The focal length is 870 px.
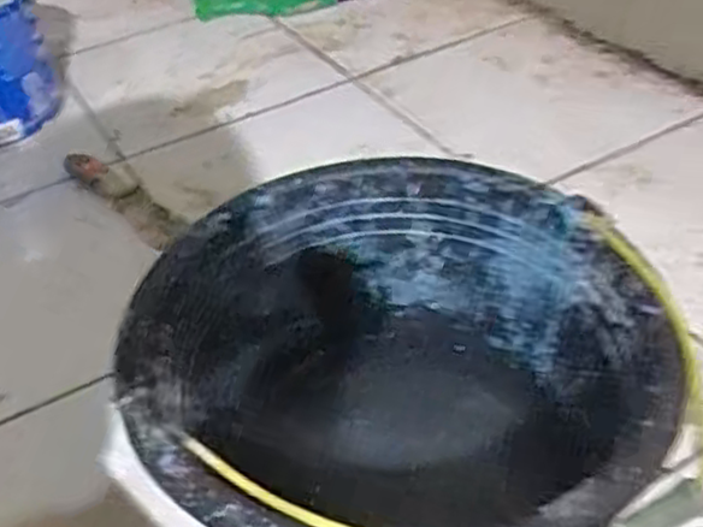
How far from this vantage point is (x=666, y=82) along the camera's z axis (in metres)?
0.983

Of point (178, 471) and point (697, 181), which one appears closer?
point (178, 471)

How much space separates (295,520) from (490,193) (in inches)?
10.79

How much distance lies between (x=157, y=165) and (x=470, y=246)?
471 mm

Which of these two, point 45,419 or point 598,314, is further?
point 45,419

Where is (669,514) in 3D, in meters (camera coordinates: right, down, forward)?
(0.132, 0.104, 0.382)

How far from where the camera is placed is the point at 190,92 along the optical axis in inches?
41.96

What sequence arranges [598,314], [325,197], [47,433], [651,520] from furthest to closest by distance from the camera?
1. [47,433]
2. [325,197]
3. [598,314]
4. [651,520]

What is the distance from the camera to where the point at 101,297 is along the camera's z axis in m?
0.796

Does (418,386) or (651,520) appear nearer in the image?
(651,520)

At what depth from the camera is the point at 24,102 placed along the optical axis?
97.1 centimetres

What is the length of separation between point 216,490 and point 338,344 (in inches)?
9.73

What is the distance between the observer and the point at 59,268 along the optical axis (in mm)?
832

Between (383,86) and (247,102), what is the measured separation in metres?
0.163

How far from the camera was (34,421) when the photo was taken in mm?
703

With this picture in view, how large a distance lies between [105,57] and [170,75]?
11.9cm

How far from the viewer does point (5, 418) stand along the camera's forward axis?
706 millimetres

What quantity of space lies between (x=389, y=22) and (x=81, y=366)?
66.6 cm

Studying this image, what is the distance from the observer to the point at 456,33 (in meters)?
1.130

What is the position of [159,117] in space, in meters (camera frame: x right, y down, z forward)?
(-0.230, -0.175, 1.016)

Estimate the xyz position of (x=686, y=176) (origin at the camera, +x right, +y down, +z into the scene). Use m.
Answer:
(0.325, -0.086, 0.857)

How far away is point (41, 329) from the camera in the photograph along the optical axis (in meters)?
0.772

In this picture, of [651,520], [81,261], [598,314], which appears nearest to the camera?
[651,520]
